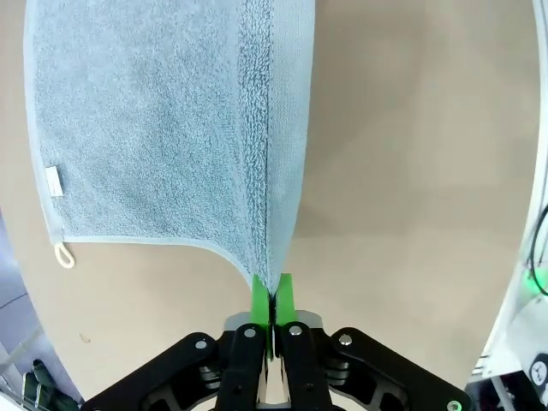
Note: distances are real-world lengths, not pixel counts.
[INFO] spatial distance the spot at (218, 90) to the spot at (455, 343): 32.8 centimeters
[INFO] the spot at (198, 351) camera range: 9.5 centimeters
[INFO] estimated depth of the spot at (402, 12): 17.8 centimeters
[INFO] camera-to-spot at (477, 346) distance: 26.1 centimeters
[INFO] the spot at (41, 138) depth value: 25.4 centimeters
